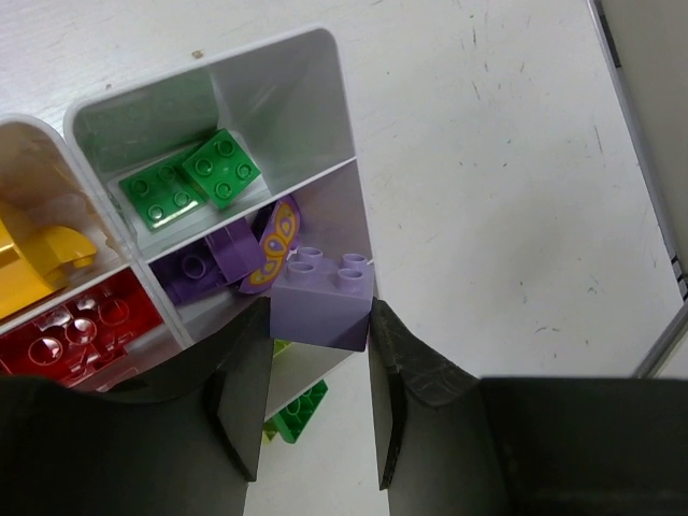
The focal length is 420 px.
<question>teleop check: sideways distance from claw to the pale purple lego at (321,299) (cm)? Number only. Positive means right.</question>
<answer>0.1</answer>
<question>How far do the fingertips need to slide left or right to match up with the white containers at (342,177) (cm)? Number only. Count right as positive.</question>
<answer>0.8</answer>
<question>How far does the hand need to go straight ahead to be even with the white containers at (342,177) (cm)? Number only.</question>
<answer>7.0</answer>
